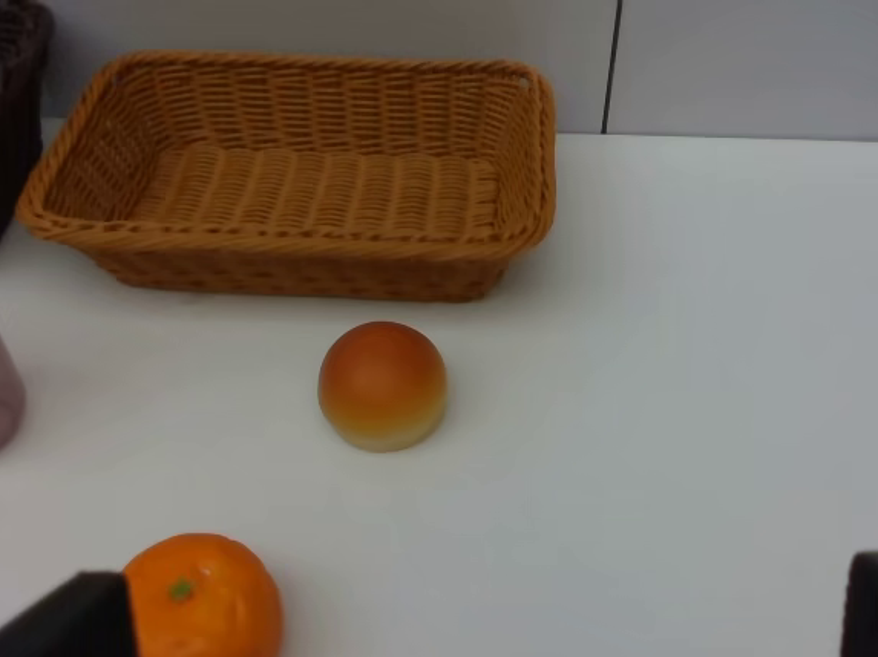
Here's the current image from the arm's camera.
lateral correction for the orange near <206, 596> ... left
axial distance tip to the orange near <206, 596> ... 187 mm
